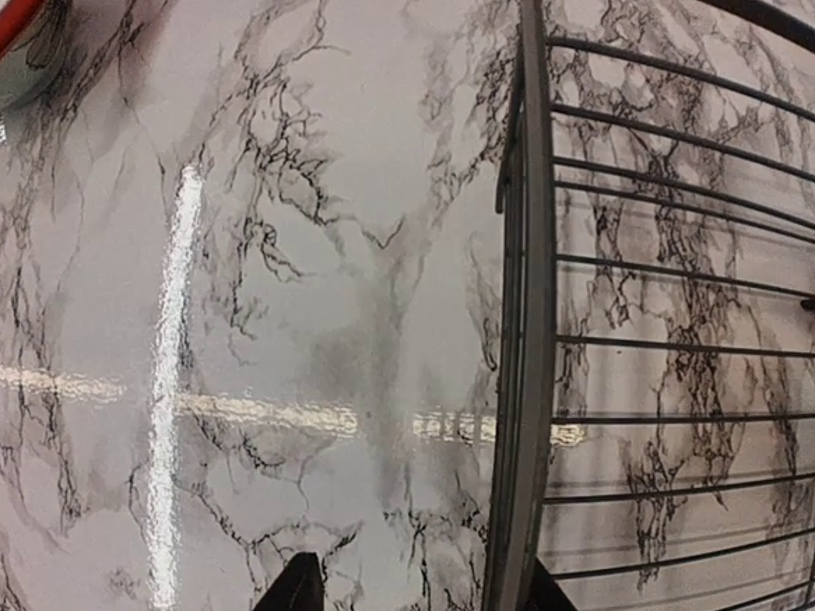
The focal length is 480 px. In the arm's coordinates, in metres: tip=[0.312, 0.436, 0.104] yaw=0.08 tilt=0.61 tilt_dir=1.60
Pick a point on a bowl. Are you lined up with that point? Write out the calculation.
Bowl: at (38, 21)
Going straight down, the gripper lands at: (396, 492)
Error right in the picture ≈ -0.167 m
Error up in the picture ≈ 0.199 m
Picture right, in the arm's axes = (cos(yaw), sin(yaw)) = (cos(0.08), sin(0.08)) = (0.997, 0.080)
Picture up, in the arm's axes = (-sin(yaw), cos(yaw)) = (-0.080, 0.997)
Move = error right × picture right + error up × picture up = -0.167 × (0.997, 0.080) + 0.199 × (-0.080, 0.997) = (-0.182, 0.185) m
Target = tip + move = (0.312, 0.436) + (-0.182, 0.185) = (0.130, 0.621) m
Distance to move = √((-0.182)² + 0.185²) = 0.260 m
Lined up (within 0.02 m)? 0.260 ≥ 0.02, so no
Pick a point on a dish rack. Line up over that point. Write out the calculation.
Dish rack: at (659, 192)
Going straight down, the gripper lands at: (396, 492)
Error right in the picture ≈ 0.127 m
Error up in the picture ≈ 0.132 m
Picture right, in the arm's axes = (cos(yaw), sin(yaw)) = (cos(0.08), sin(0.08)) = (0.997, 0.080)
Picture up, in the arm's axes = (-sin(yaw), cos(yaw)) = (-0.080, 0.997)
Move = error right × picture right + error up × picture up = 0.127 × (0.997, 0.080) + 0.132 × (-0.080, 0.997) = (0.116, 0.142) m
Target = tip + move = (0.312, 0.436) + (0.116, 0.142) = (0.428, 0.578) m
Distance to move = √(0.116² + 0.142²) = 0.183 m
Lined up before moving (within 0.02 m)? 0.183 ≥ 0.02, so no
